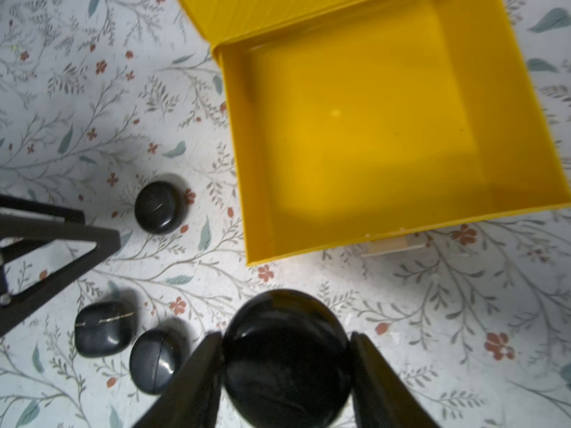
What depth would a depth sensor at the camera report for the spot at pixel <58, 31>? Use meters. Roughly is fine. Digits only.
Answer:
0.31
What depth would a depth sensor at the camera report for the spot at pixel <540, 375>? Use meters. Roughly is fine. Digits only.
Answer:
0.17
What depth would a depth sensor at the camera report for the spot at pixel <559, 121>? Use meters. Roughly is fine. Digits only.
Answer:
0.19
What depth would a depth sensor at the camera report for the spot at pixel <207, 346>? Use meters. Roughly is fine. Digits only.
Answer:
0.09
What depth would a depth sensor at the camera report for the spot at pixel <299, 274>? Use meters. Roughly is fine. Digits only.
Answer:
0.21
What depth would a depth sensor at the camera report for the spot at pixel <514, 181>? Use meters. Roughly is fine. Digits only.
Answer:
0.16
